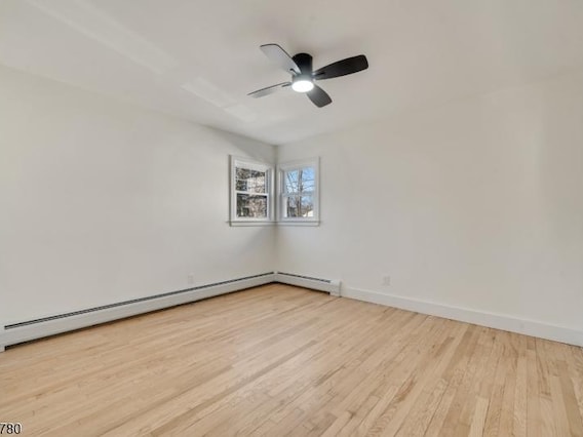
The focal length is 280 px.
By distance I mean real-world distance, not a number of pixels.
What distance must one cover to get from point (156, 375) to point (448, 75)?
3570 mm

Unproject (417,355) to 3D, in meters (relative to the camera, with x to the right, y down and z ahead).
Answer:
(1.06, 1.16, 2.36)

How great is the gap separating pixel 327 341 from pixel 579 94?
321cm

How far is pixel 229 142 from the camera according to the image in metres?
4.49

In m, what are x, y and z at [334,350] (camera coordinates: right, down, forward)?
(0.37, 1.15, 2.46)

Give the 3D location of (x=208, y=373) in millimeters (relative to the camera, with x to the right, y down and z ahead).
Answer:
(-611, 1154, 2095)

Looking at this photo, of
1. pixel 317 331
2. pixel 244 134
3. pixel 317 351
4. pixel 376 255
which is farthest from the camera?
pixel 244 134

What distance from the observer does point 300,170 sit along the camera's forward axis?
4928 mm

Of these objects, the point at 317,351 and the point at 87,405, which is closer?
the point at 87,405

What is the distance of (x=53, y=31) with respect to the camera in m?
2.11

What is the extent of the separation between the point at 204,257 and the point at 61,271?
1648 mm

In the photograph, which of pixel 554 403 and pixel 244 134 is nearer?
pixel 554 403

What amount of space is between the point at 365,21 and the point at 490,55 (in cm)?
120

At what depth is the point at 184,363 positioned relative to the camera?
2.25 meters

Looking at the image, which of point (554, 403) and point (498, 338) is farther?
point (498, 338)

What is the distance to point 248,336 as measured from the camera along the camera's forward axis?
2757mm

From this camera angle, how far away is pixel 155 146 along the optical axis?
143 inches

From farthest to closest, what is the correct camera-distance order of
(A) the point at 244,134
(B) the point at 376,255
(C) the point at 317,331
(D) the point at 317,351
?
1. (A) the point at 244,134
2. (B) the point at 376,255
3. (C) the point at 317,331
4. (D) the point at 317,351

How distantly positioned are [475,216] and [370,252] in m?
1.37

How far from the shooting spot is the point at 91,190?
309 cm

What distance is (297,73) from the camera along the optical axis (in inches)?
91.4

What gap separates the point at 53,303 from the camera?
2.83m

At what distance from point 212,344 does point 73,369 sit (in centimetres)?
104
